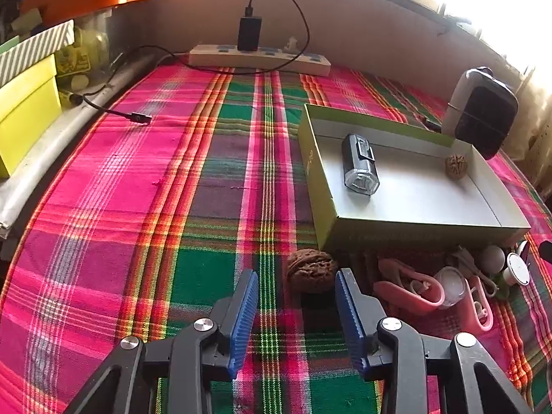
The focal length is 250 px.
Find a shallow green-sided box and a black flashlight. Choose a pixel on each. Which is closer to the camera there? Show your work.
Shallow green-sided box: pixel (378, 235), depth ≈ 15.5 cm
Black flashlight: pixel (358, 169), depth ≈ 19.8 cm
Compare the depths: 15.5 < 19.8
Answer: shallow green-sided box
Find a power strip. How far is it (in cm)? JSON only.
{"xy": [259, 56], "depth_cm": 37.6}
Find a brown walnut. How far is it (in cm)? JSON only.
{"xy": [311, 272], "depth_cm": 13.2}
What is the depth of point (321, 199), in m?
0.17
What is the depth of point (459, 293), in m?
0.14
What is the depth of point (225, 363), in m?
0.07
